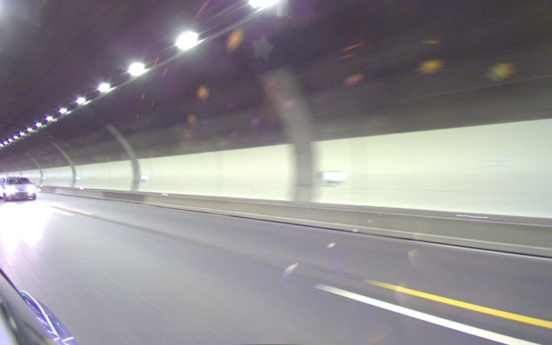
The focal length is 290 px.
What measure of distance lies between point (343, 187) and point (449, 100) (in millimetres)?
5378

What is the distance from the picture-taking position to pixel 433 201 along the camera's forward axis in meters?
10.7

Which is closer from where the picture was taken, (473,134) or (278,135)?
(473,134)

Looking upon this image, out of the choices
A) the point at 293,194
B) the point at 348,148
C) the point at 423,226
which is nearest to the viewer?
the point at 423,226

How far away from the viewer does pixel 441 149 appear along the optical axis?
1065 cm

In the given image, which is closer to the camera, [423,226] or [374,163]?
[423,226]

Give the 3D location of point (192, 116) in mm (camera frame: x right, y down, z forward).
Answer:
(-5080, -3418, 18367)

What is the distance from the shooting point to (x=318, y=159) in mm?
14133

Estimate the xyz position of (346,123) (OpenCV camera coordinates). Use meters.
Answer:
(3.30, -2.07, 12.61)

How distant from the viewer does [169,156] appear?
23.2m

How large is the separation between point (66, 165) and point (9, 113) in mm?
13886

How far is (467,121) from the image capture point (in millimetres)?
9910

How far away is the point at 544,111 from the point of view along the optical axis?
865cm

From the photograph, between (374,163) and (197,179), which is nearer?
(374,163)

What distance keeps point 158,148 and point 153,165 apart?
2.32 m

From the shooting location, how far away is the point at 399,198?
456 inches

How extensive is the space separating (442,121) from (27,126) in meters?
42.9

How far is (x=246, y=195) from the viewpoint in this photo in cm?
1741

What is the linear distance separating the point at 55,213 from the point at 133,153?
1527cm

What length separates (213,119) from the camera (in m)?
17.5

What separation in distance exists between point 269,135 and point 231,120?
256 cm

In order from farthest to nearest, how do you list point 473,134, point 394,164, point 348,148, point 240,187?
point 240,187, point 348,148, point 394,164, point 473,134

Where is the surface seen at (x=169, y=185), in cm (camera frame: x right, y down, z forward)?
(-841, 114, 2355)
